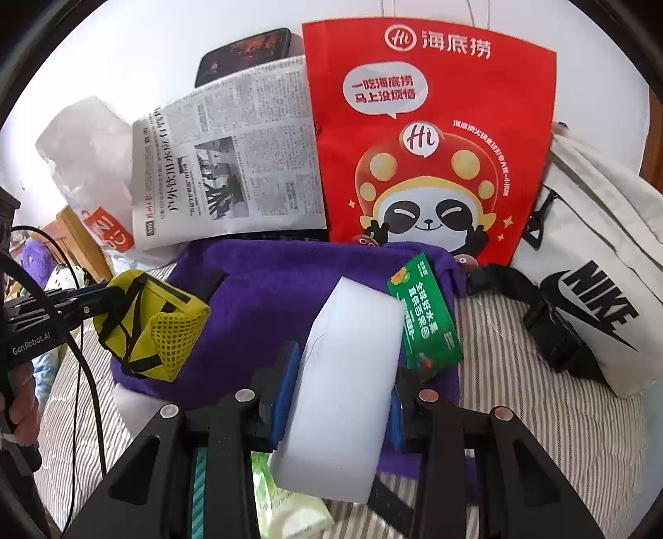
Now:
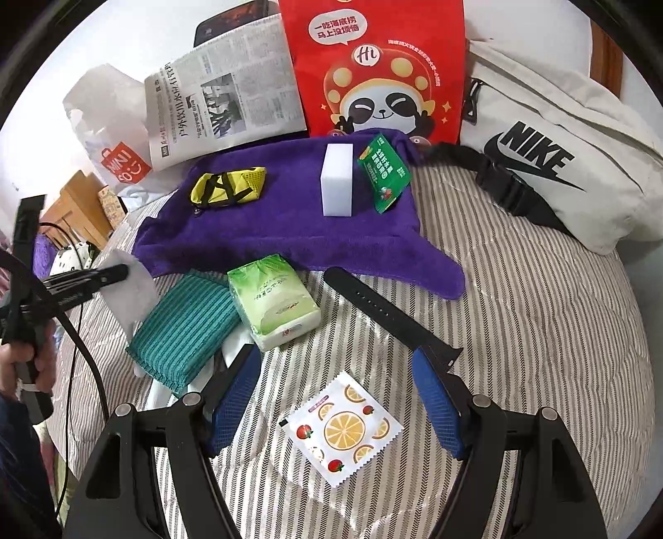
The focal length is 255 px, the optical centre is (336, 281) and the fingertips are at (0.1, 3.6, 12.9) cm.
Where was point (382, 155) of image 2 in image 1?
[422, 290]
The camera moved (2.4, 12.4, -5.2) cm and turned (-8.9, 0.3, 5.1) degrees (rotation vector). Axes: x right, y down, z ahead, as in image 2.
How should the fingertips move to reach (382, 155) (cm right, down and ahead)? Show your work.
In image 1: (422, 290)
Lens distortion: too large to triangulate
Depth by eye ≈ 28.0 cm
Right of the camera ≈ 5.6 cm
Down from the camera ≈ -15.4 cm
Offset = (right, down, depth) - fingertips = (5.6, -15.4, 28.0) - (0.1, 3.6, 12.9) = (5.5, -19.0, 15.1) cm
Would the fingertips close on that exact spot? no
